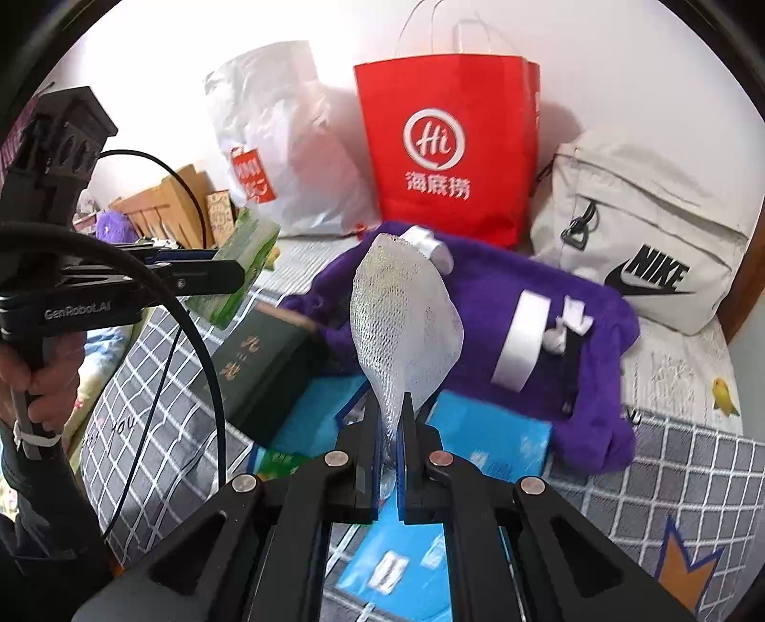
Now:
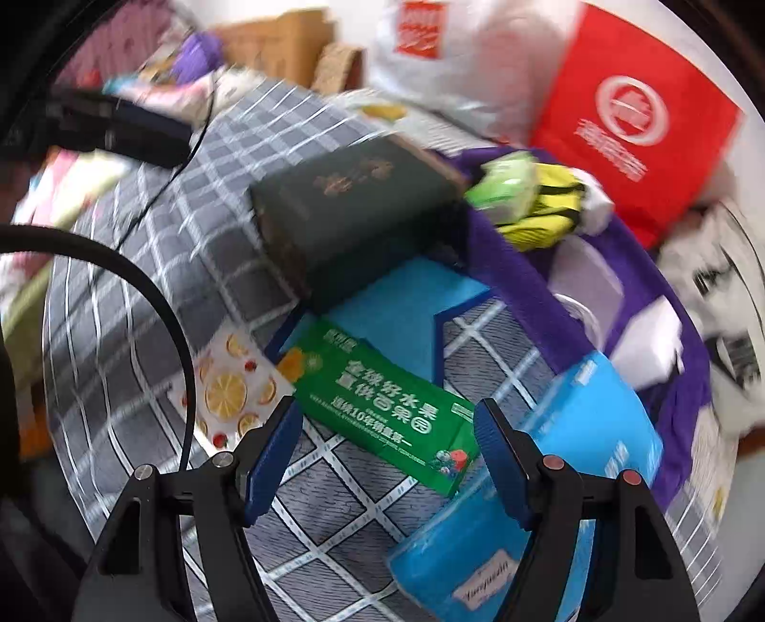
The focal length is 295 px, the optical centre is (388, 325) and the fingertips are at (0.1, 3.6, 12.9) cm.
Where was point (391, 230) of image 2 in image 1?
[274, 383]
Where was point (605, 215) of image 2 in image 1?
[445, 256]
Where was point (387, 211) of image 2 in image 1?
[264, 374]
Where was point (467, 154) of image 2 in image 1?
[316, 281]
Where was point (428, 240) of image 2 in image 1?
[315, 363]
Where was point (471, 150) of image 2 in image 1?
[321, 273]
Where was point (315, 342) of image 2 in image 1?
[269, 465]
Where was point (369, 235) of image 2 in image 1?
[261, 394]
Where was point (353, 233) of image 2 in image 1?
[250, 398]
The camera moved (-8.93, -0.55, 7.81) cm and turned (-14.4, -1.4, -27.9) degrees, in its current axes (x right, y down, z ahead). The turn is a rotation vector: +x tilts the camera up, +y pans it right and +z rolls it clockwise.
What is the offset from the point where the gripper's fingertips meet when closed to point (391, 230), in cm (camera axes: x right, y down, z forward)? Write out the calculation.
Same point in image 1: (274, 383)
Lens distortion: too large to triangulate
Estimated depth ≈ 15.3 cm
Right of the camera ≈ 0.2 cm
Down from the camera ≈ -5.1 cm
Offset = (right, down, depth) - fingertips = (0.2, -5.1, 15.3) - (0.1, 3.6, 12.9) = (0.1, -8.7, 2.4) cm
Between the fingers? no
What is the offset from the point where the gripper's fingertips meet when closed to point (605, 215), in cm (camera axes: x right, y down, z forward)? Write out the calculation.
Same point in image 1: (445, 256)
Lens distortion: too large to triangulate
Estimated depth ≈ 21.4 cm
Right of the camera ≈ 21.0 cm
Down from the camera ≈ -10.7 cm
Offset = (right, down, depth) - fingertips = (21.0, -10.7, 21.4) - (0.1, 3.6, 12.9) = (20.9, -14.3, 8.5) cm
Between the fingers? no
